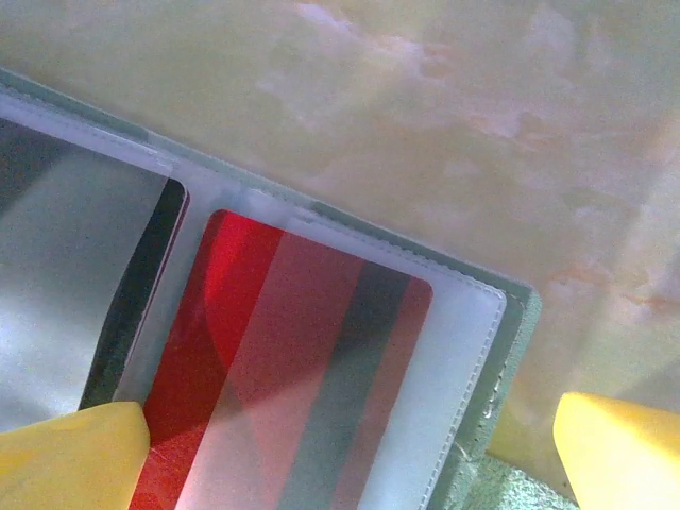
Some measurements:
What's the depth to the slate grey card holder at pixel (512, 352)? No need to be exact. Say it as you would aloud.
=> one hundred three millimetres
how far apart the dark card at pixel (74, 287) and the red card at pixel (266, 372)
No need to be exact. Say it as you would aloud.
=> forty-eight millimetres
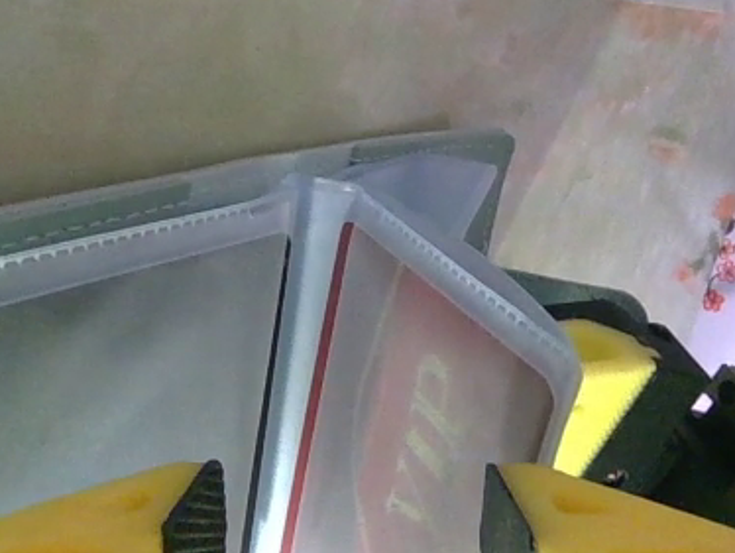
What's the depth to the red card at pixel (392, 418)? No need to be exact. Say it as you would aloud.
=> one hundred thirty-three millimetres
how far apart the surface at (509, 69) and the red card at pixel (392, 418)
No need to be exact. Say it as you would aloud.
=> one hundred four millimetres
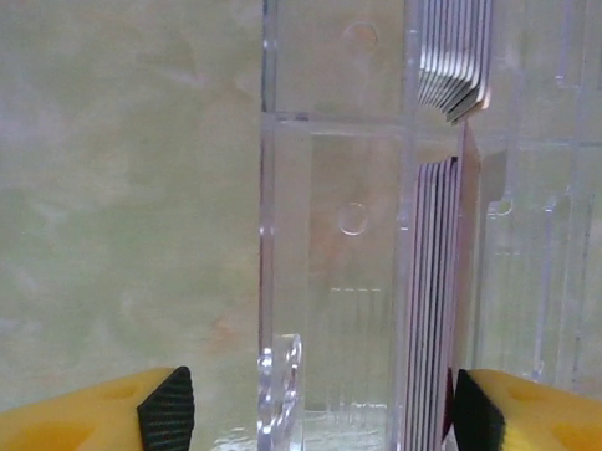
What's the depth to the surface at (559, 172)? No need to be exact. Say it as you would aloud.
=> one hundred sixty-seven millimetres
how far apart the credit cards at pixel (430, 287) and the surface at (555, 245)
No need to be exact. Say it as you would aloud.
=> one hundred twenty millimetres
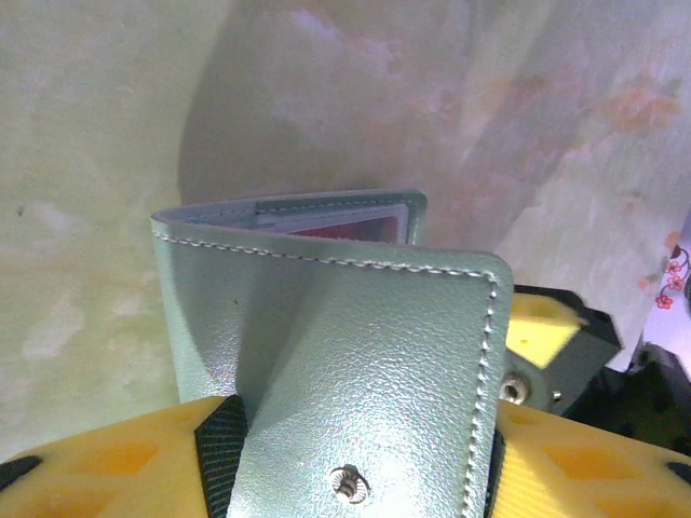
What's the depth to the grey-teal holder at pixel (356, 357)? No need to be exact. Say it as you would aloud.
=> seventy-six millimetres
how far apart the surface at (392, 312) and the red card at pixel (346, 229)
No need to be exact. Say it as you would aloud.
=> fifty-five millimetres
